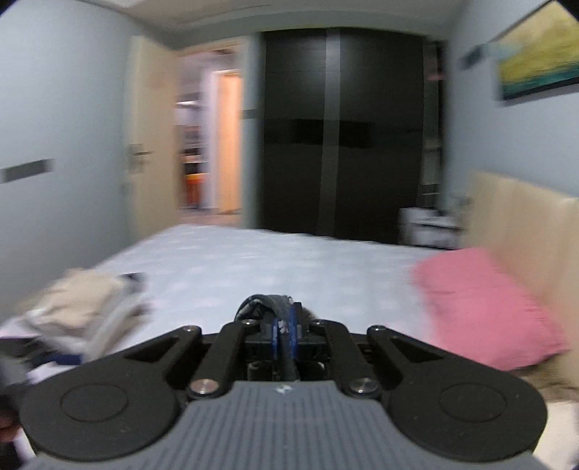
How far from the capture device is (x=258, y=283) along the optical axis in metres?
1.03

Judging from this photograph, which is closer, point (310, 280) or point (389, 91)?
point (310, 280)

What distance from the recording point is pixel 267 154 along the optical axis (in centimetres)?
200.1

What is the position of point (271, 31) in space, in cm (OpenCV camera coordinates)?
(-16.0, -170.8, 164.3)

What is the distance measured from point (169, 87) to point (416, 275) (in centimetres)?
247.3

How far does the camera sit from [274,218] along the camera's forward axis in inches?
85.19

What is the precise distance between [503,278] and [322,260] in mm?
802

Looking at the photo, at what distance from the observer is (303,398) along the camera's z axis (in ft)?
0.17

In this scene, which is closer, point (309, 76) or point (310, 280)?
point (310, 280)

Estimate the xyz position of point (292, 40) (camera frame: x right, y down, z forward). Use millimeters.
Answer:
(8, -1599, 1650)

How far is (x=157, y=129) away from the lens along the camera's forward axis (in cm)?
201.1

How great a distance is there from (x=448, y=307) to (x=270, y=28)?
2221mm

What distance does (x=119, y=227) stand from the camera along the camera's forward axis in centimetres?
182.9

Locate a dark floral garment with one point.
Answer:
(272, 302)

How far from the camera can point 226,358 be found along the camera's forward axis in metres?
0.07

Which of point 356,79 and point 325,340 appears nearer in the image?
point 325,340

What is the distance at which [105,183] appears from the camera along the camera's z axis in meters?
1.63

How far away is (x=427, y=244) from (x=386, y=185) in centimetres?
61.9
